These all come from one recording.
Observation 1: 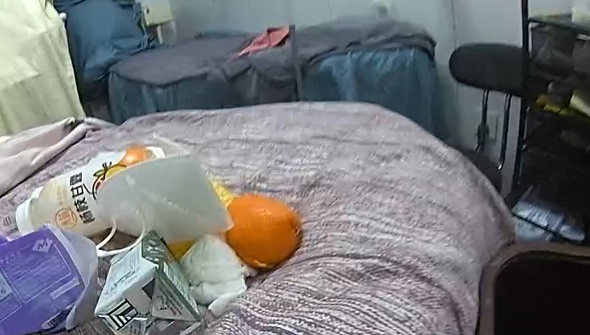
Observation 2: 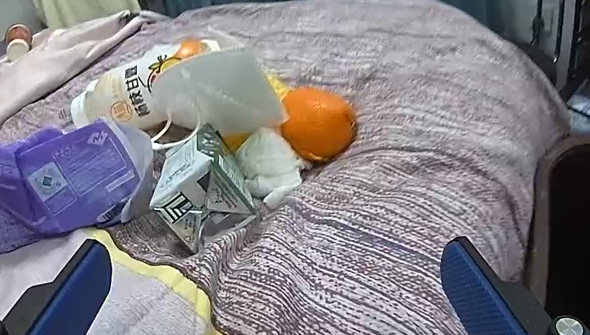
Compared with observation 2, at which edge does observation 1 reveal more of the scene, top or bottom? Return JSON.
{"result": "top"}
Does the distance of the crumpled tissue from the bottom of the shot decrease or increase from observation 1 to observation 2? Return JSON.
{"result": "increase"}
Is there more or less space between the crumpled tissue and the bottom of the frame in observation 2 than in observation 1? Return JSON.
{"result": "more"}
